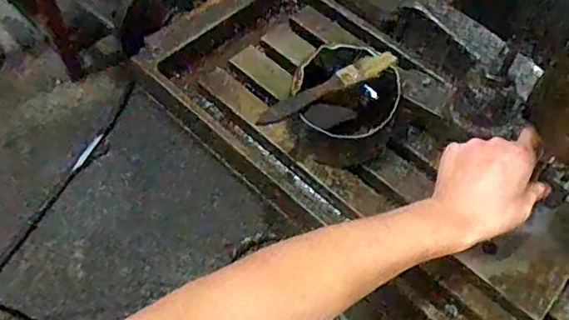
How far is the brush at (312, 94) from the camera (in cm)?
49.7
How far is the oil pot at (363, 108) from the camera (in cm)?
52.5
